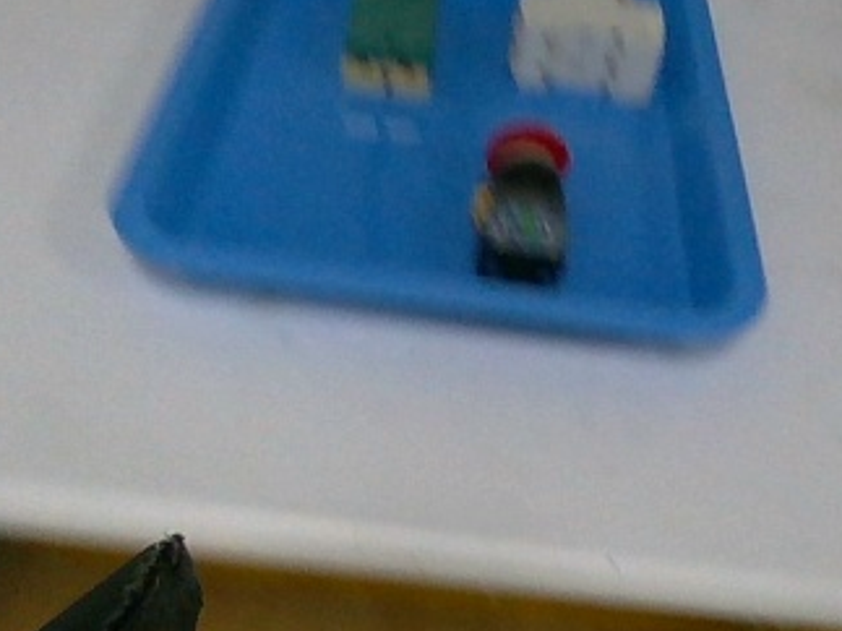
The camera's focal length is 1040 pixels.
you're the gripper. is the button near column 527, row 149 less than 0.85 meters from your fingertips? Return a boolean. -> True
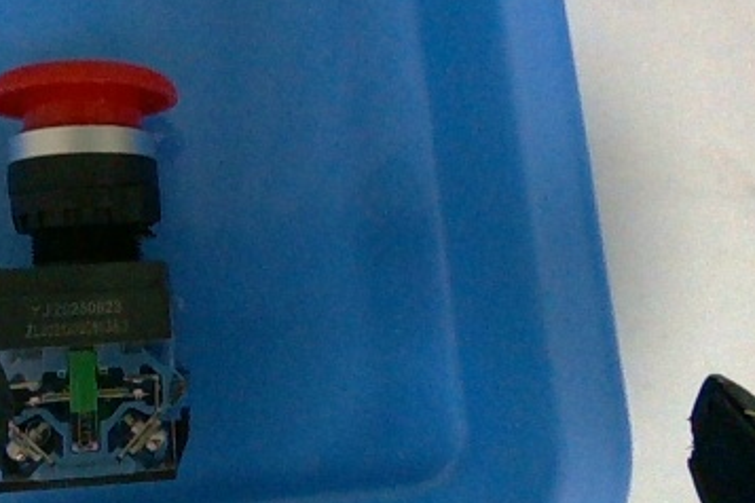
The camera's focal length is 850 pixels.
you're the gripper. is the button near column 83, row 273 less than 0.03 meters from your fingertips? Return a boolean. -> False
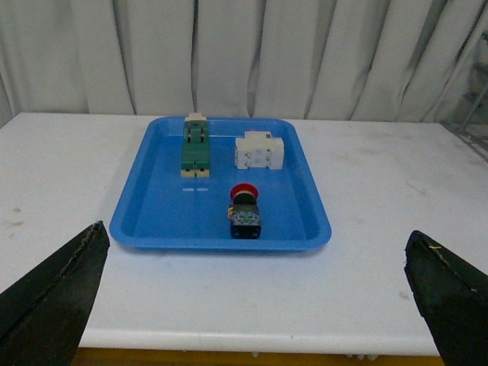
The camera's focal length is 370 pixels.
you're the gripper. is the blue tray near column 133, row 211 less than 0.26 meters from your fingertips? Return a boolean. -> False
